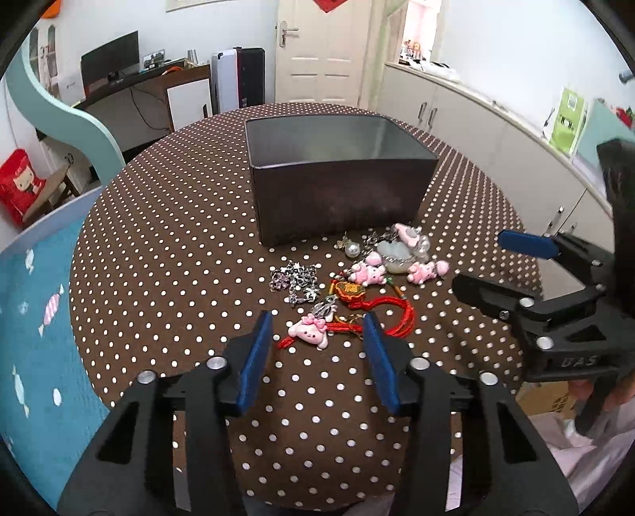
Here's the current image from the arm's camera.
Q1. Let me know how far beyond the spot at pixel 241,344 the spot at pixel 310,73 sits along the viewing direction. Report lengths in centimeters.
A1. The additional distance from the camera to the spot at pixel 310,73, beyond the spot at pixel 241,344, is 161 cm.

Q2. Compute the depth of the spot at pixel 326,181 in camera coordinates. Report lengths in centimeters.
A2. Along the camera's viewing axis, the spot at pixel 326,181 is 16 cm out.

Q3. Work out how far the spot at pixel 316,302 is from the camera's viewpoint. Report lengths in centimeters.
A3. The camera is separated from the spot at pixel 316,302 by 16 cm.

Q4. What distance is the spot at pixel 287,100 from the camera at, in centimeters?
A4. The spot at pixel 287,100 is at a depth of 185 cm.

